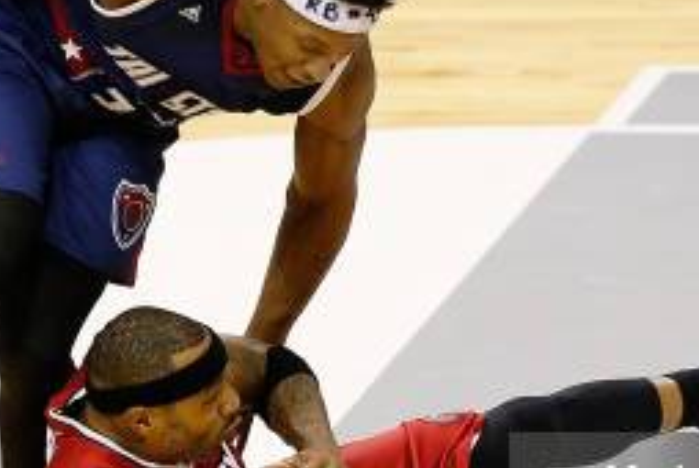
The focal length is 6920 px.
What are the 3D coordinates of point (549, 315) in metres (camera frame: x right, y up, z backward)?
(0.52, -0.21, -17.98)

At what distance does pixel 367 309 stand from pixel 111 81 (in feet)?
16.6

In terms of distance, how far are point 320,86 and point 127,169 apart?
401mm

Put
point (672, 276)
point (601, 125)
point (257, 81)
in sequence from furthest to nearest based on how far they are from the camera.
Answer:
point (601, 125), point (672, 276), point (257, 81)

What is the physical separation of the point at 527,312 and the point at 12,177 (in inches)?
212

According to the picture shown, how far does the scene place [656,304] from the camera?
18.0 meters

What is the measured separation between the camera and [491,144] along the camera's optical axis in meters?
21.4

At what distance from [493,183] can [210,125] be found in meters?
1.94

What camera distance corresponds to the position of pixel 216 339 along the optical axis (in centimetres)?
1239

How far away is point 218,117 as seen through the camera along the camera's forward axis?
73.2 ft

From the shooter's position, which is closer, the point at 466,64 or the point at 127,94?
the point at 127,94

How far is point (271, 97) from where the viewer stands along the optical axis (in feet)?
43.4

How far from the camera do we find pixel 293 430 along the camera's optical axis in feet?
42.0

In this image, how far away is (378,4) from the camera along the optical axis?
12508mm

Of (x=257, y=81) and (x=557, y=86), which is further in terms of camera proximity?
(x=557, y=86)

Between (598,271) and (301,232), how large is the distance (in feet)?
15.6

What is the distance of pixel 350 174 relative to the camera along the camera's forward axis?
14.0 m

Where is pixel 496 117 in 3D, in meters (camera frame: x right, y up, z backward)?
(0.47, 0.37, -22.03)

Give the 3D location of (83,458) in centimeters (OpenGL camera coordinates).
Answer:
(-47, -40, -1237)

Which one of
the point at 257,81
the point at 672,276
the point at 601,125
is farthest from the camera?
the point at 601,125

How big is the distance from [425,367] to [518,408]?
10.8 ft

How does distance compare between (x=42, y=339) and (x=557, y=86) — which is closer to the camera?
(x=42, y=339)

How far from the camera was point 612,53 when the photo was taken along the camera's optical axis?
929 inches
